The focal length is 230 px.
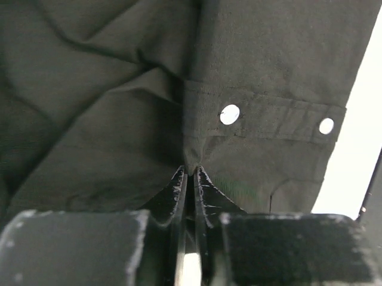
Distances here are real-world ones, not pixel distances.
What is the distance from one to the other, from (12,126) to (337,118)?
22.2 centimetres

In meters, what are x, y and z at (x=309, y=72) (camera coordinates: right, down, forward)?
(0.079, -0.047, 0.156)

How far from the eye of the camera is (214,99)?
0.13m

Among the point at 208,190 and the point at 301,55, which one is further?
the point at 301,55

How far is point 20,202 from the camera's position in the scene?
0.427ft

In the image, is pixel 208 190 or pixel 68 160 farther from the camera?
pixel 68 160

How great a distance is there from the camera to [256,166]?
0.17 metres

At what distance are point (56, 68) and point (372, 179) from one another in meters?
0.35

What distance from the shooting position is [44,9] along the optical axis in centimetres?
11.5

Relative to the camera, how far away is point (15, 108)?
0.13 meters

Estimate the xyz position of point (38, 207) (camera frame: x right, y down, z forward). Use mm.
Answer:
(-90, 39, 133)

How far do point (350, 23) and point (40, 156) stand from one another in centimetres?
21.8

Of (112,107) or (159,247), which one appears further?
(112,107)

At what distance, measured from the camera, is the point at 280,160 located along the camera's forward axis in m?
0.18

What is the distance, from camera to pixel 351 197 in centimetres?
28.4

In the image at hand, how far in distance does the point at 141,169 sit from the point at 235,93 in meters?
0.08

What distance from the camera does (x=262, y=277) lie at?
2.9 cm

